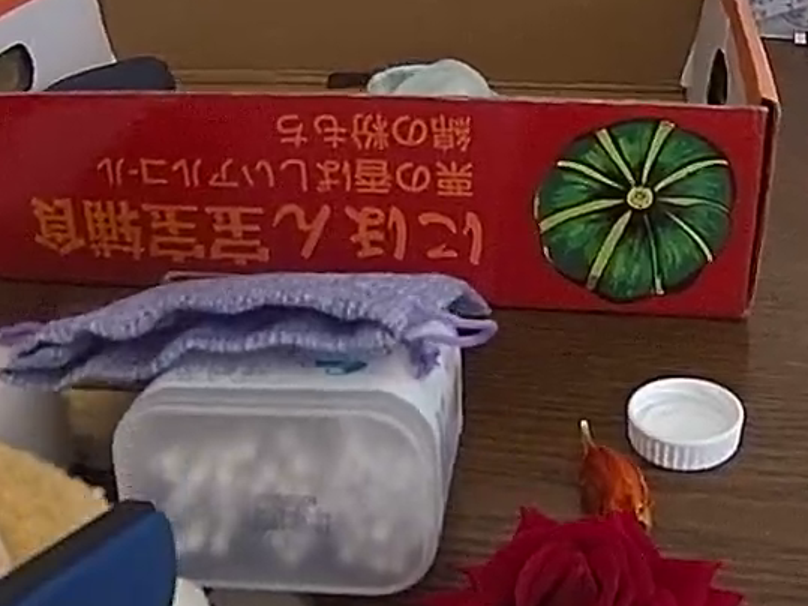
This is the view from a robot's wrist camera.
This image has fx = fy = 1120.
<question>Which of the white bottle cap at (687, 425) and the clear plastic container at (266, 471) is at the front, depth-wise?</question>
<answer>the clear plastic container</answer>
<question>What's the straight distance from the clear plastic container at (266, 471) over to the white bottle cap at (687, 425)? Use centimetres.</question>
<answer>around 12.1 centimeters</answer>
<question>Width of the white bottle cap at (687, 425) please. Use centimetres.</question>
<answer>around 3.0 centimeters</answer>
